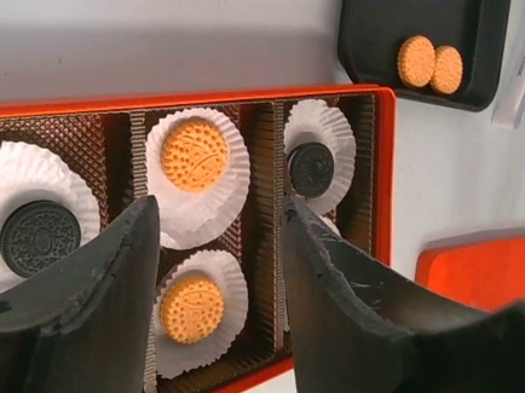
Which way should the box at x=144, y=105 slide to get closer to the centre of the photo, left or right?
Answer: right
Trimming one side off the image so that the box at x=144, y=105 stays in, which side goes, the right or left?
Answer: right
